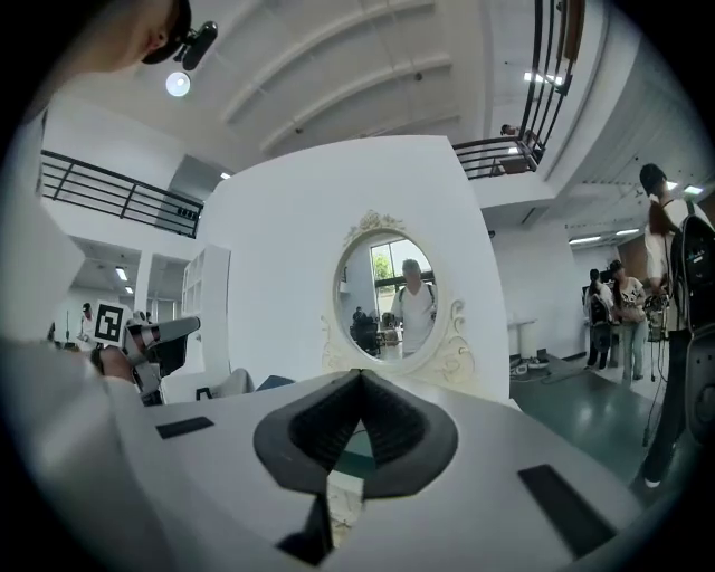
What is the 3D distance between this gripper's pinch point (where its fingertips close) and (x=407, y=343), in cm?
60.4

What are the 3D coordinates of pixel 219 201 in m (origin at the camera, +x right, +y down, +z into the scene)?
(-2.117, -1.275, 1.928)

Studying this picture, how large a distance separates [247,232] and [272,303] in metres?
0.799

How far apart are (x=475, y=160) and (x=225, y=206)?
389.9 centimetres

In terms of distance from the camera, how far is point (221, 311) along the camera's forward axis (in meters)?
1.283

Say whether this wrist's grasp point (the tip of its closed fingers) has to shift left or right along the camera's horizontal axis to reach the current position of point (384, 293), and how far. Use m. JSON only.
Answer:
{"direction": "right", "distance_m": 0.112}

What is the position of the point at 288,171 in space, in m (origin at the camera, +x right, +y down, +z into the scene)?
(-0.597, -0.958, 1.178)

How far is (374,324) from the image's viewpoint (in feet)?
2.377

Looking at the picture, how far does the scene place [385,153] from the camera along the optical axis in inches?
31.62

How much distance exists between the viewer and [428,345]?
1.932 ft

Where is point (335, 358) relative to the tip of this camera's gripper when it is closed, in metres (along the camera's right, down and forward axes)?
(-0.109, 0.282, 0.639)

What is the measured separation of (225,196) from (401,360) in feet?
9.580

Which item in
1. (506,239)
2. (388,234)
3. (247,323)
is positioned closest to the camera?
(388,234)

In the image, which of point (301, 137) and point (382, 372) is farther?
point (301, 137)

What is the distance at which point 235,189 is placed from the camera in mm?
1707

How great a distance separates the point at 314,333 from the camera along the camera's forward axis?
832 millimetres

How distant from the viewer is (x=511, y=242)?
2540 mm

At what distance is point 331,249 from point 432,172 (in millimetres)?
635

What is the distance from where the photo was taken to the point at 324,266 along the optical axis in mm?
853

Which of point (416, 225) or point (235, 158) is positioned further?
point (235, 158)

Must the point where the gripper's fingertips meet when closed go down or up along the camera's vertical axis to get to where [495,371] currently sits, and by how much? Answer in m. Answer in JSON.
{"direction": "down", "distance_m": 0.255}

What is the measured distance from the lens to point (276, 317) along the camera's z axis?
0.983 m

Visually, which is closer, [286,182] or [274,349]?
[274,349]

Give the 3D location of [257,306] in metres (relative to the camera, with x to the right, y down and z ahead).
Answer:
(-0.738, 0.145, 1.092)

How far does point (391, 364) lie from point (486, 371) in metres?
0.365

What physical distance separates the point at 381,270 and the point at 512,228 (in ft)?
11.374

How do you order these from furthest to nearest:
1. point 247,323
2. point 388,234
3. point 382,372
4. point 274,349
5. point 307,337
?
point 247,323, point 274,349, point 307,337, point 388,234, point 382,372
